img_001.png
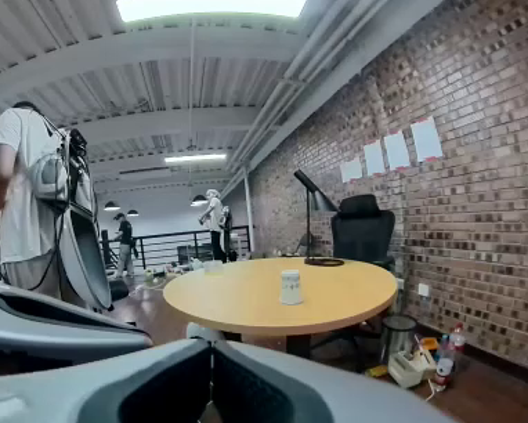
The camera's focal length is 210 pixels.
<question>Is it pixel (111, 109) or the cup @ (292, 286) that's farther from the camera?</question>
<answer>pixel (111, 109)</answer>
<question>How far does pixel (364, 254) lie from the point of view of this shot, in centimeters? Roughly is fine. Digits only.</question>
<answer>160</answer>
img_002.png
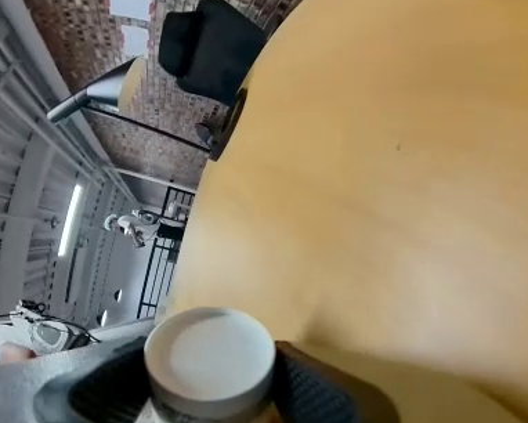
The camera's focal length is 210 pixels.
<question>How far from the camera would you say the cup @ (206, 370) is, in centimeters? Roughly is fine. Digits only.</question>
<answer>6</answer>
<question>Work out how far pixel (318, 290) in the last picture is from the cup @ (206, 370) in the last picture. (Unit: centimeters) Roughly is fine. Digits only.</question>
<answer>9</answer>
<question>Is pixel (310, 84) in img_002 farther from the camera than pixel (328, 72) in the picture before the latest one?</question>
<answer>no</answer>
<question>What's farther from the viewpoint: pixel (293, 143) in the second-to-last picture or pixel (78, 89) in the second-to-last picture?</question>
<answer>pixel (293, 143) in the second-to-last picture</answer>
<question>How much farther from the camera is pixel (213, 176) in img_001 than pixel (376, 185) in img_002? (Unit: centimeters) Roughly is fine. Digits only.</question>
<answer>502</answer>
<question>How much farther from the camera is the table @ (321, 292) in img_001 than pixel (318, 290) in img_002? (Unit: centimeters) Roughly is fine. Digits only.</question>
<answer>55</answer>
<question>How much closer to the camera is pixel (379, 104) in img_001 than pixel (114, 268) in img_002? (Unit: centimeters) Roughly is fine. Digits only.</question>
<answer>210</answer>
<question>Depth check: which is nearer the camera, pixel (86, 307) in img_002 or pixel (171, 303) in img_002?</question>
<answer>pixel (171, 303) in img_002</answer>
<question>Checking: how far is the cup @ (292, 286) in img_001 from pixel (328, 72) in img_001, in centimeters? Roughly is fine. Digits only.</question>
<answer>279</answer>
